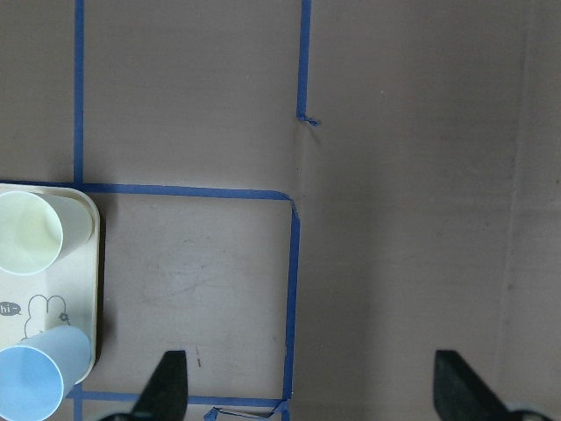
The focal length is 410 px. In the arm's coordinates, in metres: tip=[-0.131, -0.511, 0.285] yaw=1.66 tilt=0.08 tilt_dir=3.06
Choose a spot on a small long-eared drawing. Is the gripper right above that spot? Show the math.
Small long-eared drawing: at (45, 317)
Spot straight below the gripper: (292, 253)
Error right in the picture ≈ -0.281 m
Error up in the picture ≈ -0.067 m
Picture right, in the arm's axes = (cos(yaw), sin(yaw)) = (cos(1.66), sin(1.66)) = (-0.089, 0.996)
Picture up, in the arm's axes = (-sin(yaw), cos(yaw)) = (-0.996, -0.089)
Move = error right × picture right + error up × picture up = -0.281 × (-0.089, 0.996) + (-0.067) × (-0.996, -0.089) = (0.092, -0.274) m
Target = tip + move = (-0.131, -0.511) + (0.092, -0.274) = (-0.039, -0.785) m
Length of the move = √(0.092² + (-0.274)²) = 0.289 m
Lined up (within 0.02 m)? 0.289 ≥ 0.02, so no
